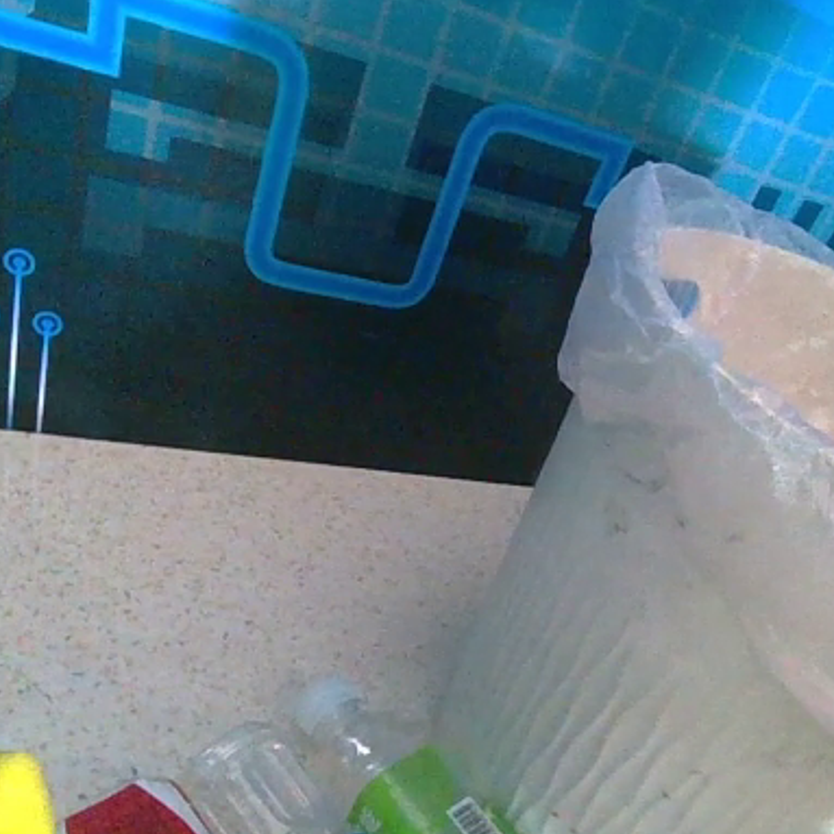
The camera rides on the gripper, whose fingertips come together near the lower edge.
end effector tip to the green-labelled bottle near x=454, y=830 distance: 321 mm.
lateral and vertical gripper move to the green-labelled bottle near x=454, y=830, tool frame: 5 mm to the left and 243 mm down.
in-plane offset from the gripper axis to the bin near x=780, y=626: 102 mm to the right and 91 mm down.
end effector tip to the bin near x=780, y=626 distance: 210 mm.
